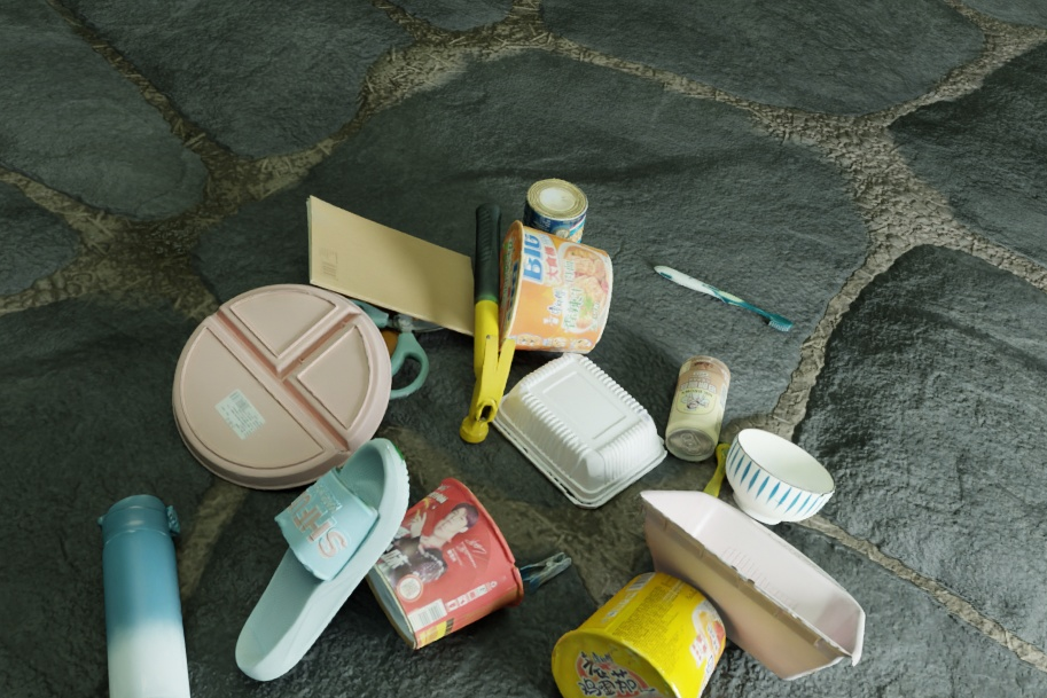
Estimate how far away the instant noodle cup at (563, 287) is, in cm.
120.8
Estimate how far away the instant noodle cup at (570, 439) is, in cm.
114.9
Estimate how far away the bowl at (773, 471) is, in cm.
111.8
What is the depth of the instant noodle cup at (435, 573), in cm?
97.0
